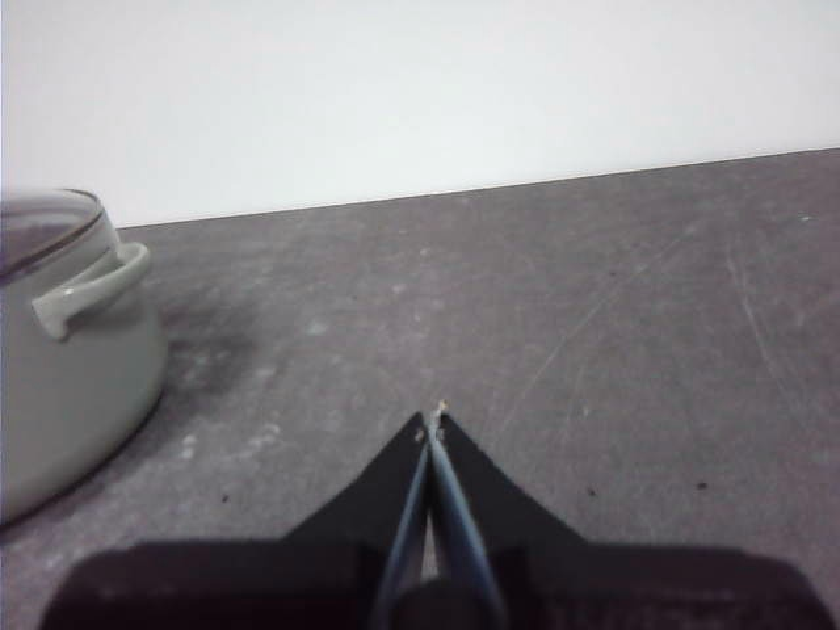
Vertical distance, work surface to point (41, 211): 0.128m
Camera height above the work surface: 0.228m
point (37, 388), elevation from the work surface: 0.078m
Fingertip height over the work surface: 0.143m
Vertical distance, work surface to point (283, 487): 0.000m
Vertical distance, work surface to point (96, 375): 0.067m
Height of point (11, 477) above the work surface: 0.042m
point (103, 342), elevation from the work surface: 0.081m
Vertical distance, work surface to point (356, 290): 0.000m
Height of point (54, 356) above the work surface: 0.089m
